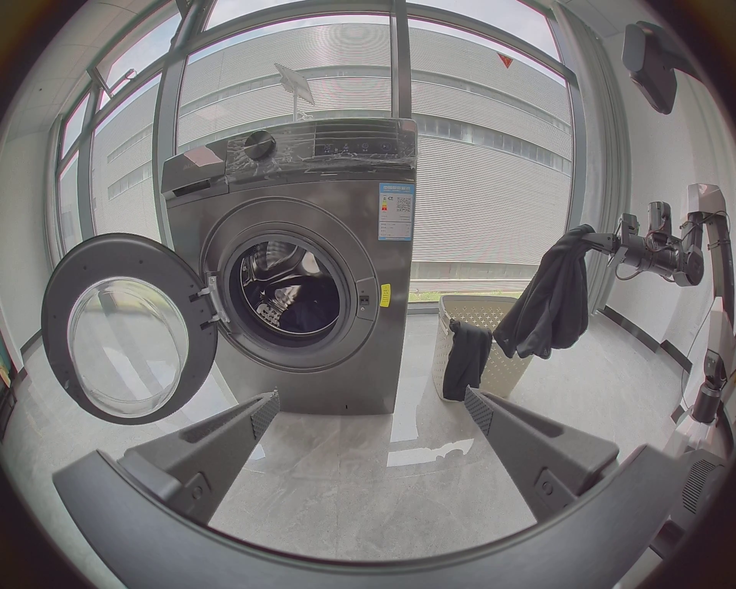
* **farther one between the spot at 473,264 and the spot at 450,303:** The spot at 473,264
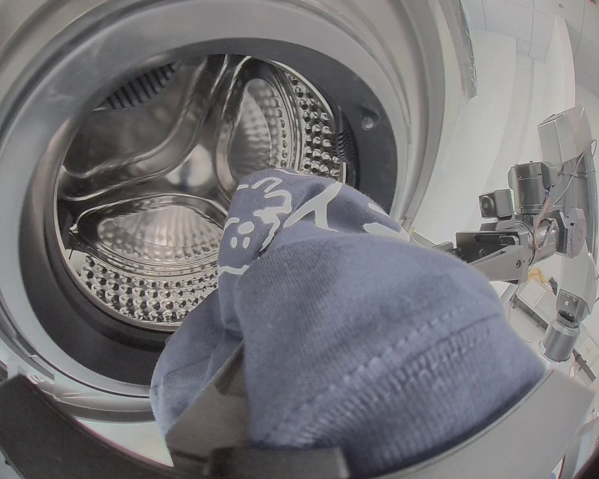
* **farther one between the spot at 385,143 and the drum at 147,234:** The drum at 147,234
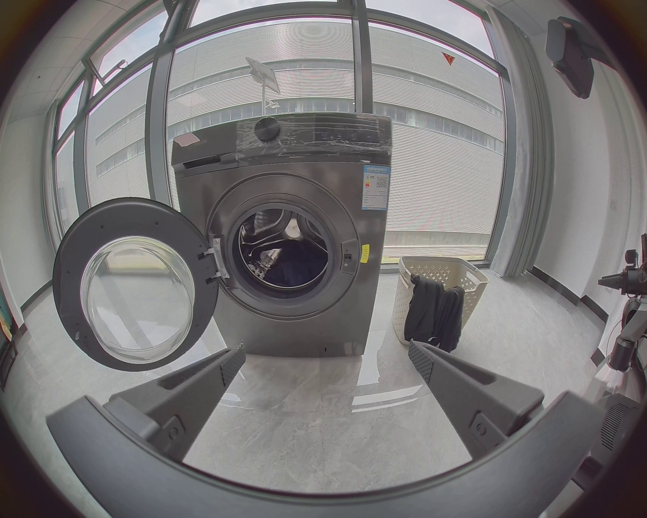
* **farther one between the spot at 336,403 and the spot at 290,363:** The spot at 290,363
